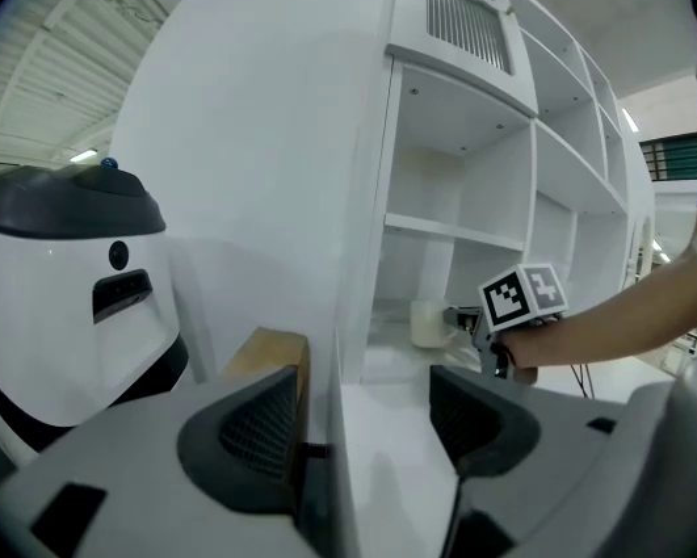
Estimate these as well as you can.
**I'd like the distance from the camera to the spot at [189, 183]. Tell me briefly.**
Roughly 19.9 inches from the viewpoint.

**Who's closer to the camera, the spot at [424, 399] or the spot at [467, 343]? Tell me briefly.**
The spot at [424, 399], I think.

**What's the depth of the spot at [408, 361] in this frame? Tell me briefly.**
Approximately 13.3 inches.

**Which one's further back, the spot at [211, 364] or the spot at [445, 226]? Tell me briefly.**
The spot at [211, 364] is the farther one.

**How far back from the lens is the spot at [330, 120]? Tell me briefly.**
The depth is 18.9 inches.

**How far apart, point to point, are the spot at [189, 183] and the spot at [467, 343]? Tell me briefly.**
Looks like 35.7 inches.

